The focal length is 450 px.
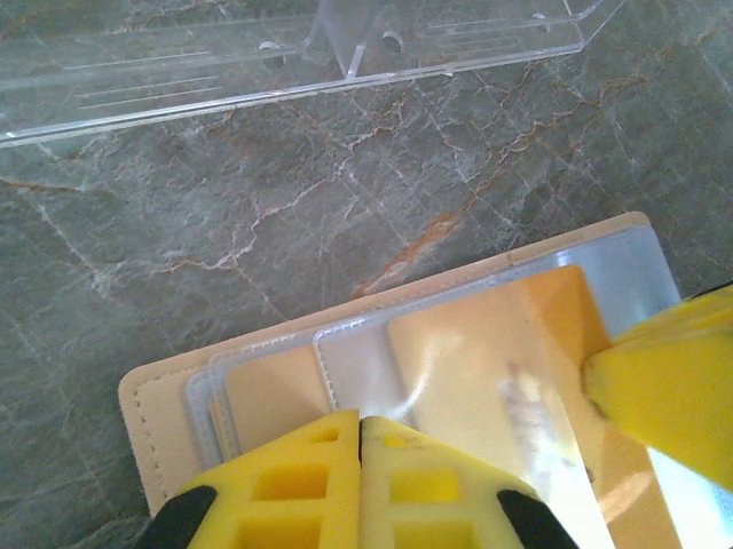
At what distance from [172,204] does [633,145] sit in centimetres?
15.7

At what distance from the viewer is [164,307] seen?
96mm

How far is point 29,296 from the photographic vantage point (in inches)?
3.45

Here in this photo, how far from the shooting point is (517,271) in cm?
12.8

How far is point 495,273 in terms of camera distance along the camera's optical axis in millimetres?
126

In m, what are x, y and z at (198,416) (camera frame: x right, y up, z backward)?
(-0.033, -0.029, -0.093)

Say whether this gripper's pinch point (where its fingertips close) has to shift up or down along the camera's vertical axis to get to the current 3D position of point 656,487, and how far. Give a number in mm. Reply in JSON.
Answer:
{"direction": "down", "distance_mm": 25}

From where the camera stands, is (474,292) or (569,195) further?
(569,195)

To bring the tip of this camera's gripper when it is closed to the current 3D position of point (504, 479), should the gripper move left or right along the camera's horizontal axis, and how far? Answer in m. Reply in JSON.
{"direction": "right", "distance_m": 0.020}

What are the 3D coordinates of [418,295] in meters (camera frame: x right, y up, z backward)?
(0.015, -0.005, -0.117)

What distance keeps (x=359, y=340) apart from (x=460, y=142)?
0.224 ft

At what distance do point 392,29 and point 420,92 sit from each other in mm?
21

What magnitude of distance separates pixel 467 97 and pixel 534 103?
0.026 meters

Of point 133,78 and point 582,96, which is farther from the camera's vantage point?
point 582,96

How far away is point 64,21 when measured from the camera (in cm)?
10.0

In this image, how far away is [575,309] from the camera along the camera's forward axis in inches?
5.03

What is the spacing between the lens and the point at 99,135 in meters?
0.098

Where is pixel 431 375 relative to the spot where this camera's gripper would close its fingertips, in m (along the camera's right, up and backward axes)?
(0.016, 0.010, -0.016)

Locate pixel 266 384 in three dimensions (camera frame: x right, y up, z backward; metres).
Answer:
(-0.021, -0.024, -0.098)

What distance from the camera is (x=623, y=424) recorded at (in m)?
0.106

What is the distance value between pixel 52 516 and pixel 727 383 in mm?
126

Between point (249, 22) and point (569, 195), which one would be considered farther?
point (569, 195)

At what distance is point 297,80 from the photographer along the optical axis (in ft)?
0.386

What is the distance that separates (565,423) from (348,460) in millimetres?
73

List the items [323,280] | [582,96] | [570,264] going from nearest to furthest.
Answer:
1. [323,280]
2. [570,264]
3. [582,96]

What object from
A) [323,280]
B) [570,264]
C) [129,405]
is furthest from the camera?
[570,264]

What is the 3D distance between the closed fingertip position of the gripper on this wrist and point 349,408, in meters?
0.010
